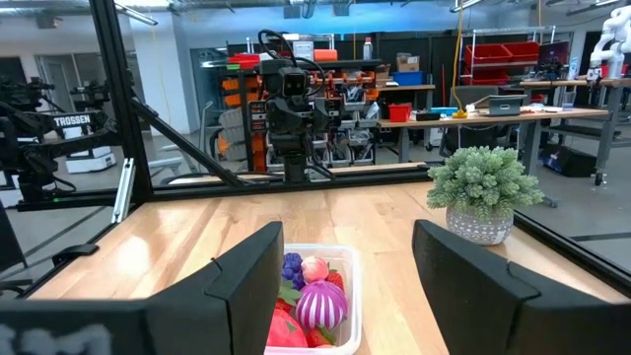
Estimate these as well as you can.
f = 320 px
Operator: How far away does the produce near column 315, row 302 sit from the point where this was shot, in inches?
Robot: 12.2
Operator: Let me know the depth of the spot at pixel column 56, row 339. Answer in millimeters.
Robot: 36
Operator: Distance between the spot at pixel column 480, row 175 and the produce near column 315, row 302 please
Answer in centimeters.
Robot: 28.3
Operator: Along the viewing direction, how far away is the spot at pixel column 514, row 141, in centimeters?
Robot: 292.0
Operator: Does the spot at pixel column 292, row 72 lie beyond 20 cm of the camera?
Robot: Yes
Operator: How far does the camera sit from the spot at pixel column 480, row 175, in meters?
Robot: 0.431
